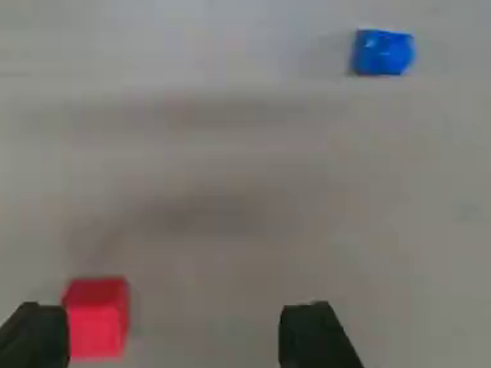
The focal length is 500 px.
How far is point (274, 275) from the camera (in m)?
0.44
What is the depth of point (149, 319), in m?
0.45
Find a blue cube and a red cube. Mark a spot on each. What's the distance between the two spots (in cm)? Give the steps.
Blue cube: at (383, 53), depth ≈ 36.6 cm
Red cube: at (96, 318), depth ≈ 39.1 cm
Difference in the image plane ≈ 29.9 cm
Depth difference = 39.1 - 36.6 = 2.5 cm
Straight-line distance = √(difference in the image plane² + depth difference²) = √(29.9² + 2.5²) = 30.0 cm
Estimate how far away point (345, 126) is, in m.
0.41
